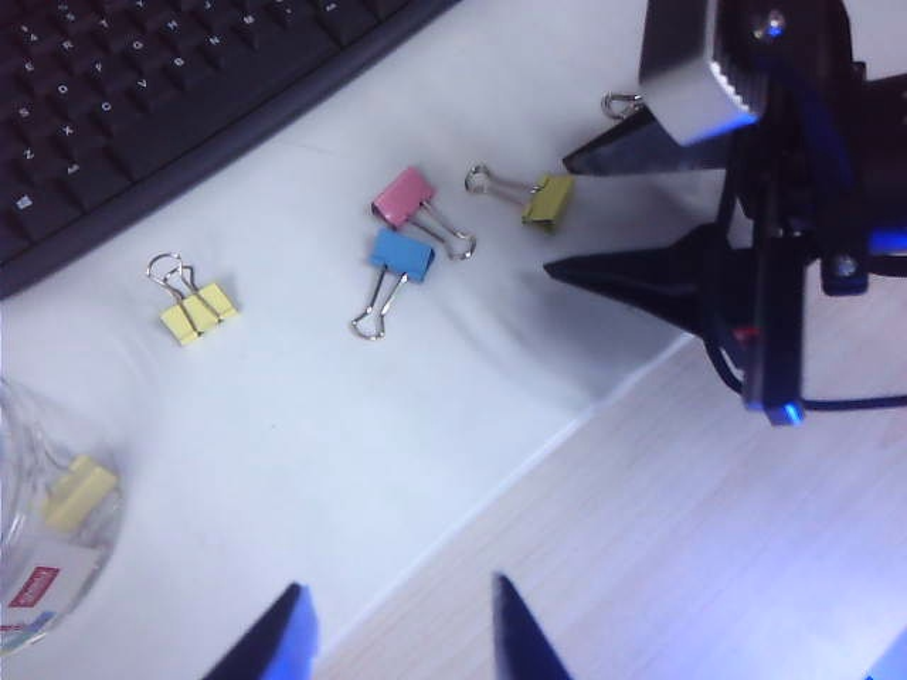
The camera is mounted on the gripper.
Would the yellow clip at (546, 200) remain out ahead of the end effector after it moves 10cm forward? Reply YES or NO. YES
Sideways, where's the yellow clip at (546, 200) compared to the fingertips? It comes to 4cm right.
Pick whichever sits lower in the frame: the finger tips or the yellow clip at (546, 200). In the frame, the finger tips appear lower than the yellow clip at (546, 200).
